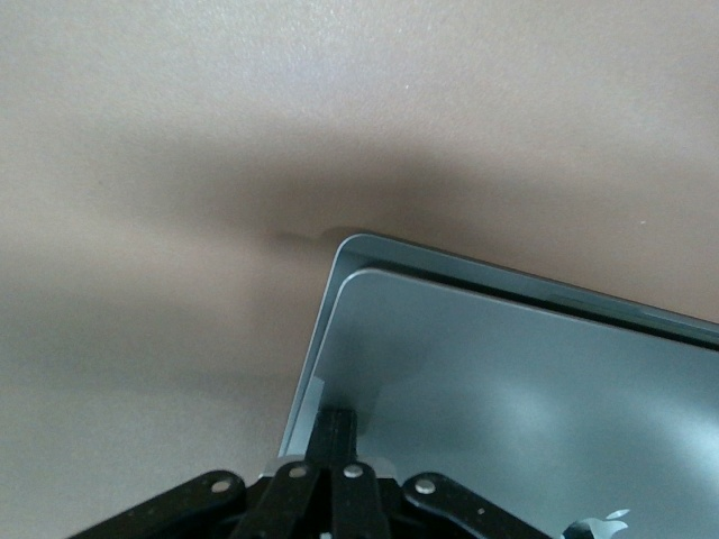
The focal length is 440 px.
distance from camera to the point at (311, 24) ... 13.2 cm
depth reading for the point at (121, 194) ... 14.6 cm
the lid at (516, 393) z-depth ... 18.1 cm
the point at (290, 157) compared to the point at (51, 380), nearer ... the point at (290, 157)
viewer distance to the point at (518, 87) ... 14.4 cm
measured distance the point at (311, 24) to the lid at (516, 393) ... 15.7 cm
